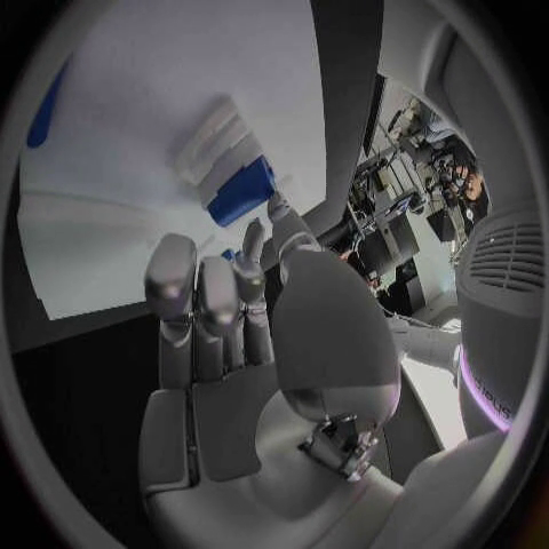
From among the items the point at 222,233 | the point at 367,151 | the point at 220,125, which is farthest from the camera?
the point at 367,151

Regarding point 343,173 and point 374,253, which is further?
point 374,253

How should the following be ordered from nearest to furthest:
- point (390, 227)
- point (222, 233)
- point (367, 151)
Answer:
point (222, 233), point (367, 151), point (390, 227)

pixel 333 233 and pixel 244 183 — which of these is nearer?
pixel 244 183

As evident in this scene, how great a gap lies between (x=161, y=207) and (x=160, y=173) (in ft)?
0.11

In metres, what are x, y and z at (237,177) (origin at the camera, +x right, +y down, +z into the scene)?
(-0.027, -0.064, 0.116)

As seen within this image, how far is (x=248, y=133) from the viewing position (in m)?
0.10

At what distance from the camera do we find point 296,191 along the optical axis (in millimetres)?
225

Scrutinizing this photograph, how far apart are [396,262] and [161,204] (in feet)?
4.58

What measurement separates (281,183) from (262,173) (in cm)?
8.3

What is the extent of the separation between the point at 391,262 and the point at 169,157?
4.530 feet

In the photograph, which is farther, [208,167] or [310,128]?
[310,128]

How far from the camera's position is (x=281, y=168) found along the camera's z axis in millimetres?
161

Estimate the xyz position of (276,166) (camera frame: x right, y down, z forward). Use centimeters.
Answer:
(0.7, -9.5, 15.4)

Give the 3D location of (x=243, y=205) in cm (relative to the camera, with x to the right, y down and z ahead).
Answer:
(-2.3, -4.8, 12.6)

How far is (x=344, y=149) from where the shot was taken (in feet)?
0.58

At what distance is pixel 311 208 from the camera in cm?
32.6

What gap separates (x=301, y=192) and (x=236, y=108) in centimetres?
17.7

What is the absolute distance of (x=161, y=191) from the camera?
0.10 metres

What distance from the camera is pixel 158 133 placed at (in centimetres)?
6.5

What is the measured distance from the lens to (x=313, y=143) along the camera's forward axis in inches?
5.74

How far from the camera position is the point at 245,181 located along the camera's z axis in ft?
0.38

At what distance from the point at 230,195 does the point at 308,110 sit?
93 millimetres
